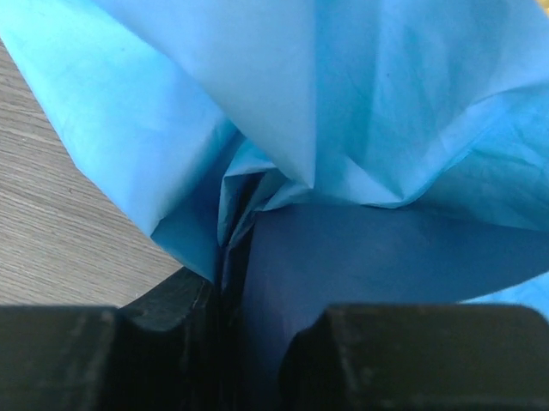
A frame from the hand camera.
Let me know the depth of the spot at (124,219). Tell me briefly.
Answer:
Approximately 0.195 m.
What distance is there between the spot at (492,68) and the spot at (539,91)? Tell me briefly.
Answer:
~0.018 m
What's the range from the camera to the spot at (1,338)? Tell me briefly.
Answer:
0.031 m from the camera.
Along the viewing direction, how far away is the spot at (453,49)? Tell me briefly.
Answer:
About 0.120 m from the camera.
Who is nearer to the camera, the spot at (492,68) or the spot at (17,276)? Answer in a sentence.
Answer:
The spot at (492,68) is closest.
What depth would a depth sensor at the camera report for the spot at (539,91)? Answer in a sentence.
Answer:
I'd say 0.124 m.
